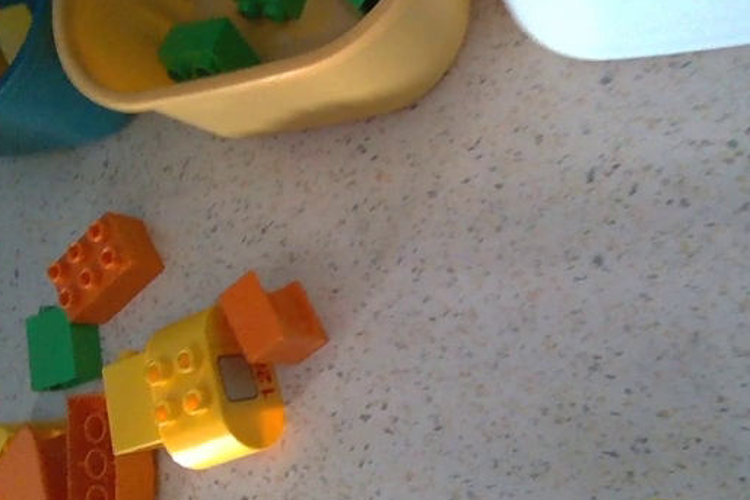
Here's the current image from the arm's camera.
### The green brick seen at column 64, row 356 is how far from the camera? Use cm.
27.6 cm

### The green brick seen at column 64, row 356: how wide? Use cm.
3.6 cm

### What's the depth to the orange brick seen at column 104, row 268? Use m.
0.265 m

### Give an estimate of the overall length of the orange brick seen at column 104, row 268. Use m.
0.053 m

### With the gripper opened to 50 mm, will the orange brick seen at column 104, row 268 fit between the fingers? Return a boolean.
true

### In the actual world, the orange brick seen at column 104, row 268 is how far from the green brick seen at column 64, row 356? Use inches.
2.0 in

